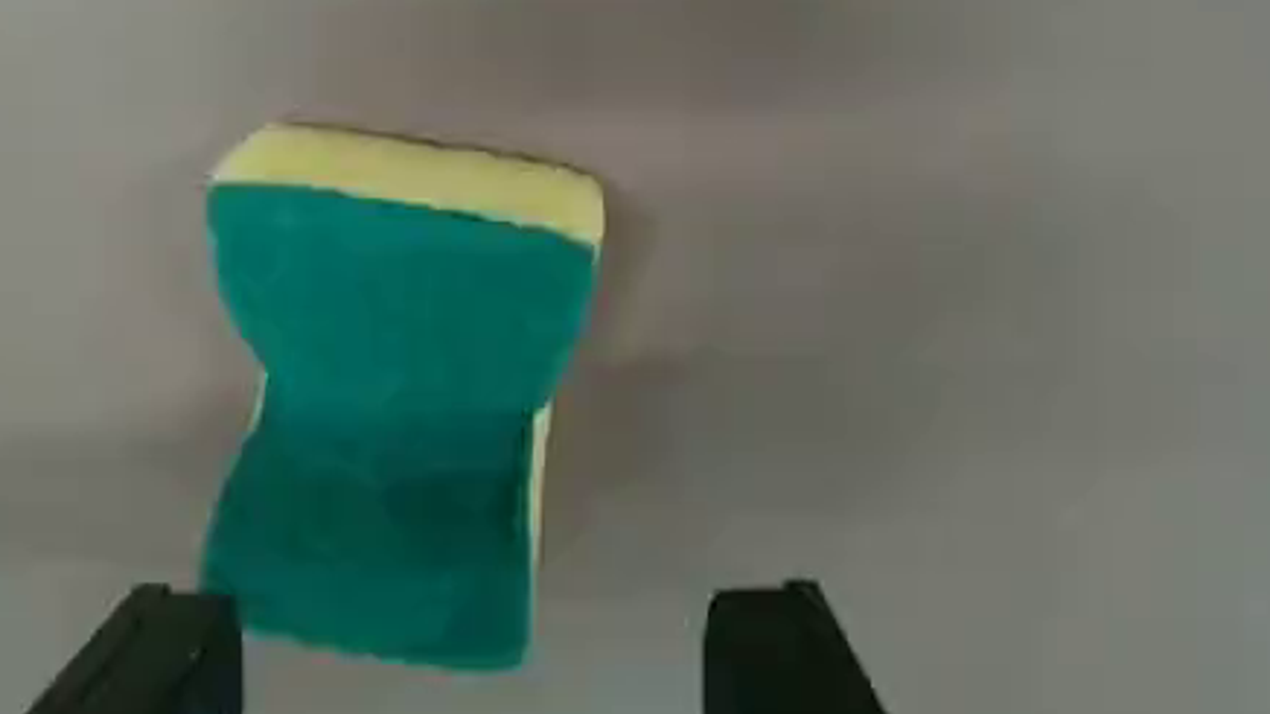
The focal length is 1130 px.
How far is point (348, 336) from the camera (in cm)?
20.3
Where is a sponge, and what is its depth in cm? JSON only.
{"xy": [406, 281], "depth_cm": 19.7}
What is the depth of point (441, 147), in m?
0.21
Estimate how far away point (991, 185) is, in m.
0.21
